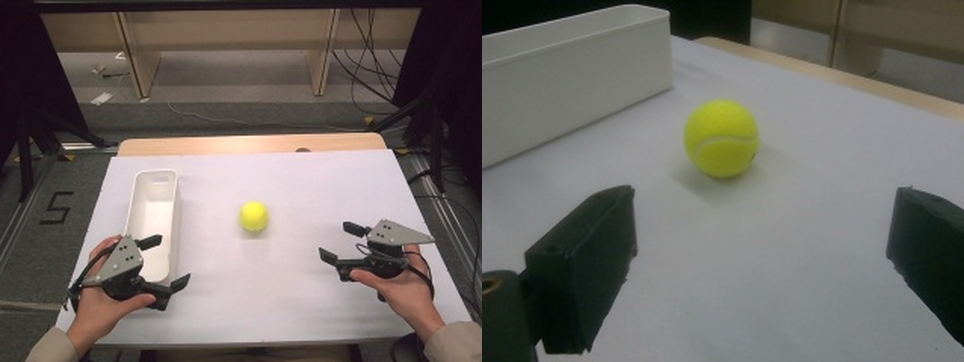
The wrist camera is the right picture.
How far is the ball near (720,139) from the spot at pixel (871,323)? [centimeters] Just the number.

16

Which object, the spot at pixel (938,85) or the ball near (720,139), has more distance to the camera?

spot at pixel (938,85)

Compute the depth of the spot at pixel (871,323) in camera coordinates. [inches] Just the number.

8

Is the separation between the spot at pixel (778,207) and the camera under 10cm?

no

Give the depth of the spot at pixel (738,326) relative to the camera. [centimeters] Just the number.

20

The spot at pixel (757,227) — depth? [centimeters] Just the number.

26

